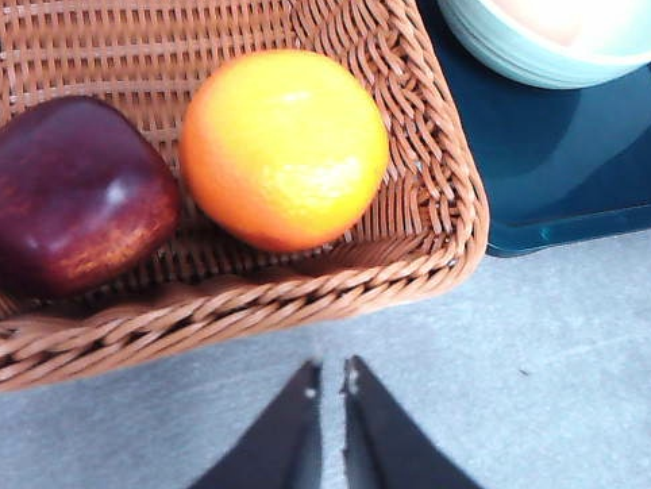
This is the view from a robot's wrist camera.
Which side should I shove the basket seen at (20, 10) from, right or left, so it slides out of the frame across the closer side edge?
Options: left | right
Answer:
right
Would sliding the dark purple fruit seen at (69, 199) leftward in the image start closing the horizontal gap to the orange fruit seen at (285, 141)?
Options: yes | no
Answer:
no
